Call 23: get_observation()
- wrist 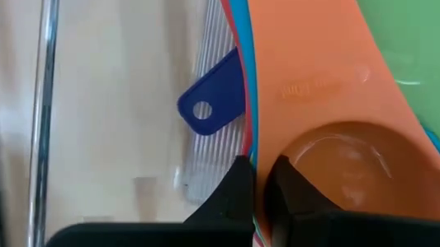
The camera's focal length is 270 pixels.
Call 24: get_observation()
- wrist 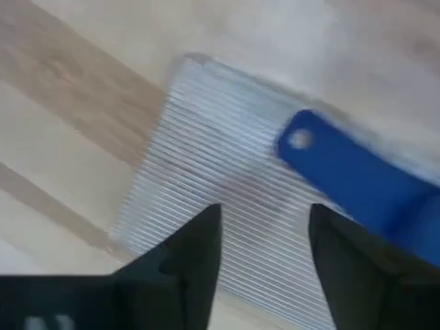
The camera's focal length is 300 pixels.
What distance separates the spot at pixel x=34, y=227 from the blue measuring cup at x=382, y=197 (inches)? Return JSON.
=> {"value_in": 8.1}
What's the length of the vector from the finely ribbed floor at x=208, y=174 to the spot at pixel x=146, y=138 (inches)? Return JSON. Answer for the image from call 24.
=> {"value_in": 1.6}
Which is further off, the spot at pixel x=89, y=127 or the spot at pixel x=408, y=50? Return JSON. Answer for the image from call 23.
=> {"value": "spot at pixel x=89, y=127"}
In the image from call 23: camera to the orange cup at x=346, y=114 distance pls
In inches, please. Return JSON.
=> {"value_in": 4.1}
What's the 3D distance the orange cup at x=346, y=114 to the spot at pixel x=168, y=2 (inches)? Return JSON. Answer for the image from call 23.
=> {"value_in": 4.5}
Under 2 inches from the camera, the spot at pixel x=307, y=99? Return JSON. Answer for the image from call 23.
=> {"value": false}
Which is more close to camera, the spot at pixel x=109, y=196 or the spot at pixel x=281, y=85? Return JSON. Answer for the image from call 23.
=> {"value": "spot at pixel x=281, y=85"}
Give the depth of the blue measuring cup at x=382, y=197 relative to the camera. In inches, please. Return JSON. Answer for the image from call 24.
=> {"value_in": 6.0}
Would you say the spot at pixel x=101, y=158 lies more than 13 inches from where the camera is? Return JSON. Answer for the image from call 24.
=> {"value": false}
